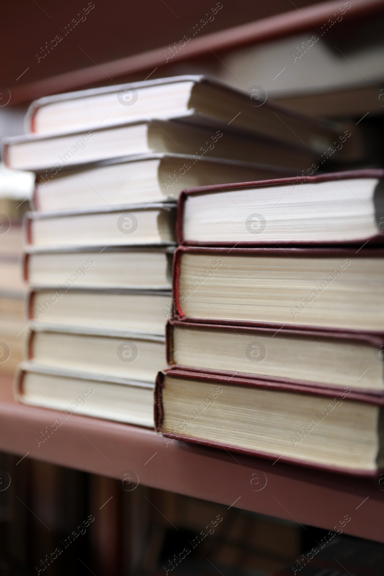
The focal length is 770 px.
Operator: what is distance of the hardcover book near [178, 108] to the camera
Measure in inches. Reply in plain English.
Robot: The hardcover book near [178, 108] has a depth from the camera of 19.4 in.
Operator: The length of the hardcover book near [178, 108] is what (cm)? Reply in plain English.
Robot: At its longest, the hardcover book near [178, 108] measures roughly 21.0 cm.
